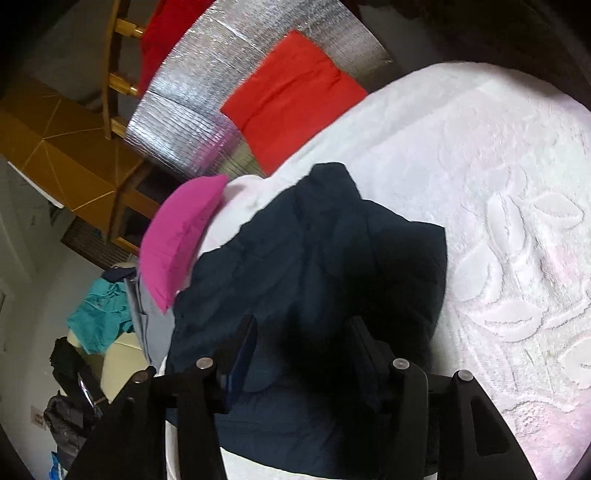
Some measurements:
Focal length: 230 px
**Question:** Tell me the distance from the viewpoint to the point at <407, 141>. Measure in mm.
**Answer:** Maybe 261 mm.

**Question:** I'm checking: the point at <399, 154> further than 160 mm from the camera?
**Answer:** yes

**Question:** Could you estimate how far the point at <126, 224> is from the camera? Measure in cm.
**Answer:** The depth is 83.2 cm.

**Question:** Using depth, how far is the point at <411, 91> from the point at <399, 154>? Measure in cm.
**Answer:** Around 21.1 cm, point to point.

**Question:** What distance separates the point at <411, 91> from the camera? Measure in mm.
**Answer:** It's 315 mm away.

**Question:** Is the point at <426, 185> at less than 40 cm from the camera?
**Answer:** yes

